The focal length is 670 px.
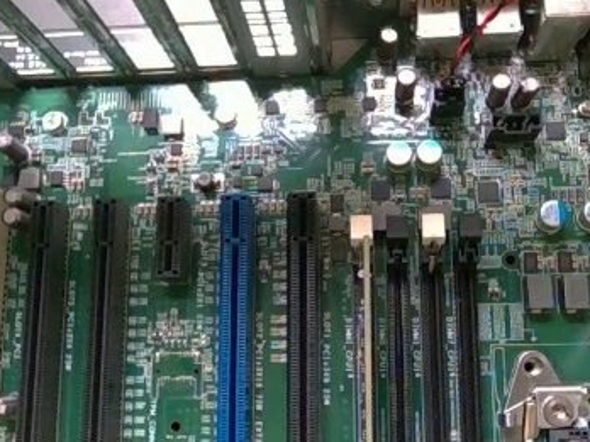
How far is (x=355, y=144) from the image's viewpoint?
216 millimetres

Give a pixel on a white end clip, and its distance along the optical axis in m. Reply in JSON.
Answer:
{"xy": [361, 227], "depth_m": 0.189}

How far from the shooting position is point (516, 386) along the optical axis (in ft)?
0.626

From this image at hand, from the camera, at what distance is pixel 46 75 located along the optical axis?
0.227 meters

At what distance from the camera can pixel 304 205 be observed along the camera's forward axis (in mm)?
206

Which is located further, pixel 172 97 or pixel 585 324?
pixel 172 97

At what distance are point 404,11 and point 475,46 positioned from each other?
2.5cm

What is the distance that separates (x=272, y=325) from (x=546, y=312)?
0.083 m

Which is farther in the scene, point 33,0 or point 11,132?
point 11,132

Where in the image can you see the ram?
(365, 359)

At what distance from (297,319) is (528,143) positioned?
0.299 ft

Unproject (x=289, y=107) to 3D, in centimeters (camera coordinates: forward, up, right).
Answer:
(22.2, 3.7, -0.2)

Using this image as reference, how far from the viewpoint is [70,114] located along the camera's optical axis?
0.755 ft

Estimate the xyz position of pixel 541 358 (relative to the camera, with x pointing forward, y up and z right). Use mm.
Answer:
(192, -41, 73)

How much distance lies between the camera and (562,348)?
19.2 centimetres

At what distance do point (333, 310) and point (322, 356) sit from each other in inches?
0.56

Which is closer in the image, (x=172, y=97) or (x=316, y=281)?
(x=316, y=281)

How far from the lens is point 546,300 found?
191mm

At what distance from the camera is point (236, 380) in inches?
7.73
